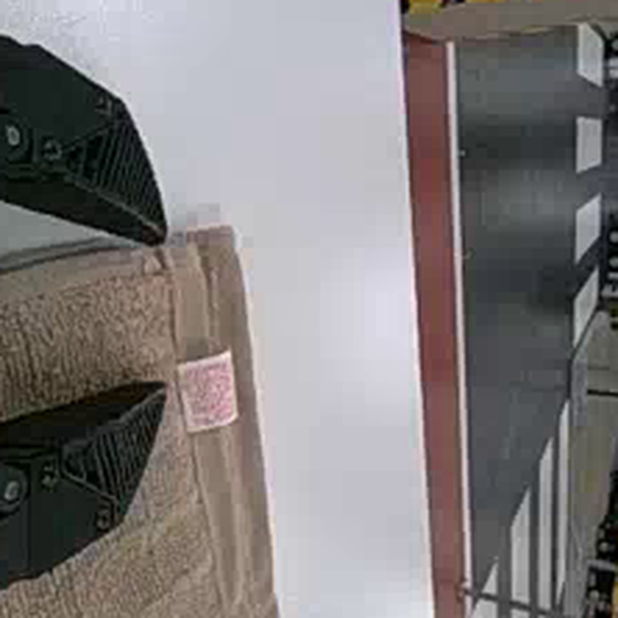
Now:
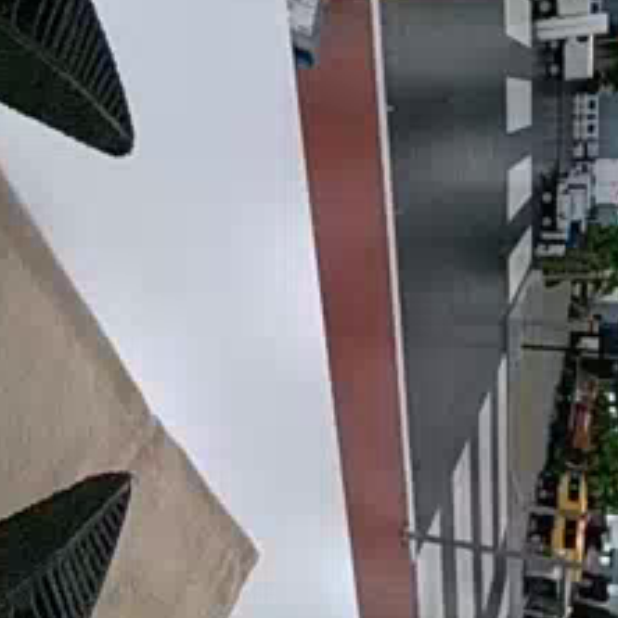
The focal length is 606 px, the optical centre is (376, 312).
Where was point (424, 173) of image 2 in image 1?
[492, 216]
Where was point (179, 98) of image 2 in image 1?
[291, 234]
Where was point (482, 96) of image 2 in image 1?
[552, 137]
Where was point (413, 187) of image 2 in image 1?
[481, 231]
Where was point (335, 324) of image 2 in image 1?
hidden
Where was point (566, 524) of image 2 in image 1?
out of view
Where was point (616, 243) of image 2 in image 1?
out of view
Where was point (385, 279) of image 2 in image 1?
[450, 325]
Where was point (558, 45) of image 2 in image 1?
out of view
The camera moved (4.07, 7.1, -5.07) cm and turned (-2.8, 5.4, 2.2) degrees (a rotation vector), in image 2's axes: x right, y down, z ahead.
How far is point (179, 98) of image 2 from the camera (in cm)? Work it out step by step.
Match in image 1: (291, 234)
Lens distortion: small
With the camera's turn undone = (291, 234) rotated by (2.8, -5.4, -2.2) degrees = (227, 206)
Shift in y = 206 − 98 = 108 px
Pixels from centre = 206 − 312 = -106 px
Depth = (focal length × move down − pixels from centre × move ahead) ÷ shift = (606 × 7.1 − (-106) × (-5.07)) ÷ 108 = (4302.6 − 537.42) ÷ 108 = 3765.18 ÷ 108 = 34.9 cm
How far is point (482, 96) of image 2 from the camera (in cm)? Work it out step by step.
Match in image 1: (552, 137)
Lens distortion: small
With the camera's turn undone = (552, 137) rotated by (2.8, -5.4, -2.2) degrees = (486, 103)
Shift in y = 103 − 96 = 7 px, too small to triangulate
Depth by eye ≈ 508.3 cm
